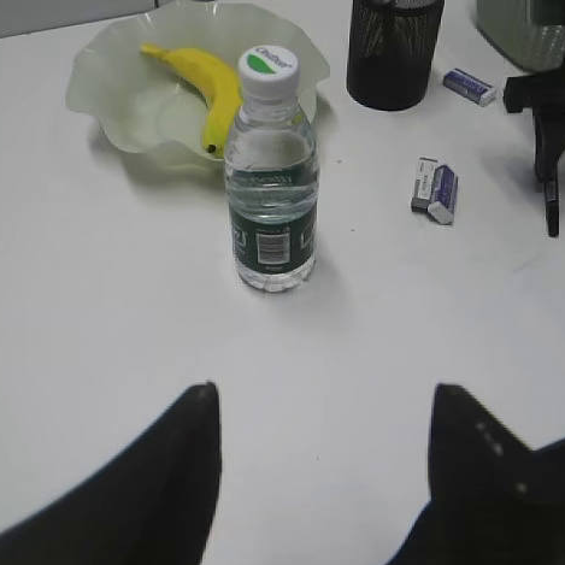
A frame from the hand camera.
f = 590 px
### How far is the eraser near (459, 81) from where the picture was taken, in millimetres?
566 mm.

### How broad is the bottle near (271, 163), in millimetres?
53 mm.

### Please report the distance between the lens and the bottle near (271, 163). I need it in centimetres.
33.0 cm.

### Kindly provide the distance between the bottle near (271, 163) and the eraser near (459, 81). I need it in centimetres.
31.0 cm.

